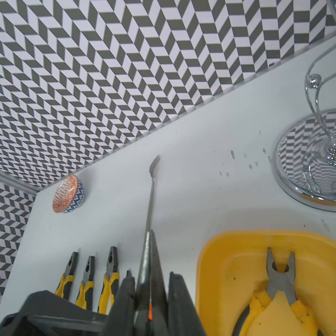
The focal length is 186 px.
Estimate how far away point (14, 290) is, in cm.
59.5
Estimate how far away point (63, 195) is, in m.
0.59
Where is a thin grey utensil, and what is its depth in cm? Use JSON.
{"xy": [151, 197], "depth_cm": 42.2}
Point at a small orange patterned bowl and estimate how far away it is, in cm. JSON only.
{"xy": [68, 197], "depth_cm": 58.1}
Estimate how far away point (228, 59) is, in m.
0.40
